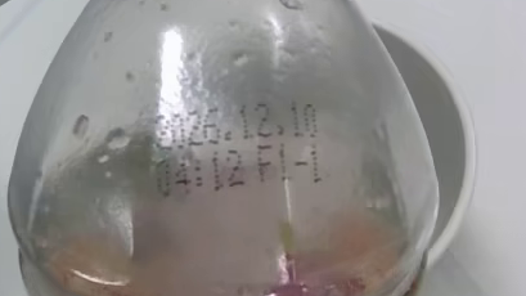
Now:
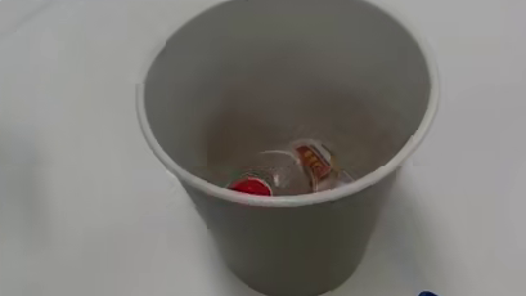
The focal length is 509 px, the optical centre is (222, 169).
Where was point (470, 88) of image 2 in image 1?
[484, 50]
